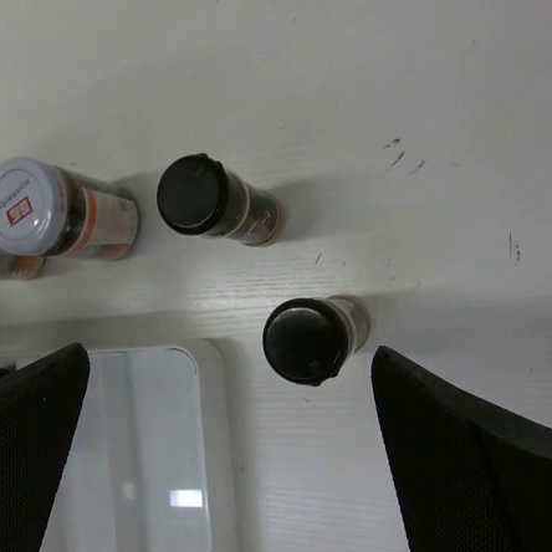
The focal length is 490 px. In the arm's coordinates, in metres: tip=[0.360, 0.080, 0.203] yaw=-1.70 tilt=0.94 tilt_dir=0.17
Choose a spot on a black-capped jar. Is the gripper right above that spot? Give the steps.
Black-capped jar: pixel (312, 335)
Where the gripper would land: (304, 338)
Offset right in the image ≈ 0.004 m
Offset up in the image ≈ 0.002 m
Image right, in the arm's axes = (cos(yaw), sin(yaw)) = (cos(-1.70), sin(-1.70)) = (-0.129, -0.992)
Image up, in the arm's axes = (-sin(yaw), cos(yaw)) = (0.992, -0.129)
Move = offset right × image right + offset up × image up = 0.004 × (-0.129, -0.992) + 0.002 × (0.992, -0.129) = (0.001, -0.004) m
Target = tip + move = (0.360, 0.080) + (0.001, -0.004) = (0.361, 0.076) m
Distance to move = √(0.001² + (-0.004)²) = 0.004 m
Lined up (within 0.02 m)? 0.004 < 0.02, so yes
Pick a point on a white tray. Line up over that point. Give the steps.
White tray: pixel (143, 515)
Where the gripper would land: (304, 338)
Offset right in the image ≈ -0.157 m
Offset up in the image ≈ -0.149 m
Image right, in the arm's axes = (cos(yaw), sin(yaw)) = (cos(-1.70), sin(-1.70)) = (-0.129, -0.992)
Image up, in the arm's axes = (-sin(yaw), cos(yaw)) = (0.992, -0.129)
Move = offset right × image right + offset up × image up = -0.157 × (-0.129, -0.992) + (-0.149) × (0.992, -0.129) = (-0.128, 0.175) m
Target = tip + move = (0.360, 0.080) + (-0.128, 0.175) = (0.232, 0.255) m
Distance to move = √((-0.128)² + 0.175²) = 0.217 m
Lined up before the move (within 0.02 m)? 0.217 ≥ 0.02, so no
